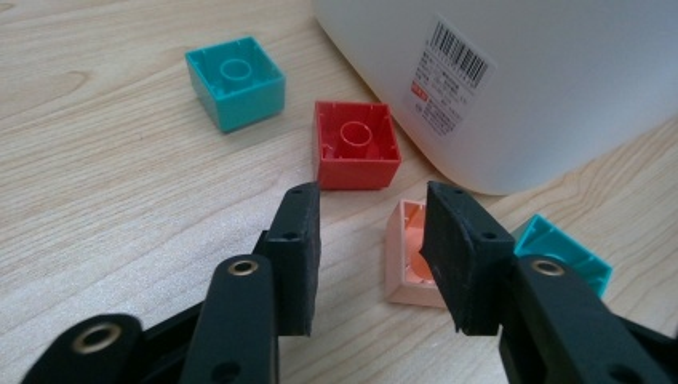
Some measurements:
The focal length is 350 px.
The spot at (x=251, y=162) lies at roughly 15.0 centimeters from the camera.
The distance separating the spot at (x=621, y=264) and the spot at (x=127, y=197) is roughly 21.1 centimeters.
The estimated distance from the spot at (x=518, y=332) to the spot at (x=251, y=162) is 11.8 centimeters.
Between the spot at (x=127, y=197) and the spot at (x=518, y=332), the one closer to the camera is the spot at (x=518, y=332).
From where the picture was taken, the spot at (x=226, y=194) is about 14.0 centimeters away.
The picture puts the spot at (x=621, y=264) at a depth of 15.4 centimeters.
